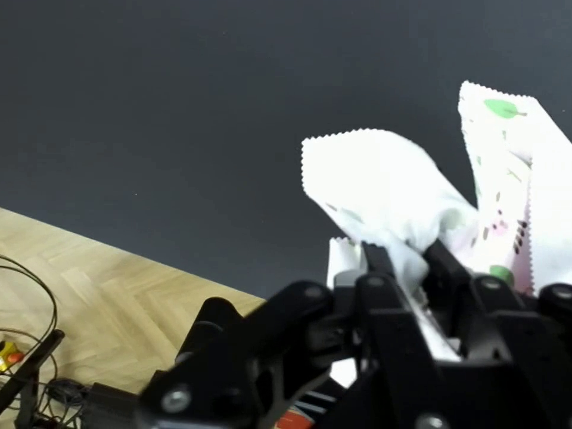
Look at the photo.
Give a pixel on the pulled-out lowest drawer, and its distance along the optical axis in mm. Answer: I don't see the pulled-out lowest drawer anywhere in the frame.
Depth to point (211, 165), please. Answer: About 429 millimetres.
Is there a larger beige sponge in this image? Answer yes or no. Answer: No.
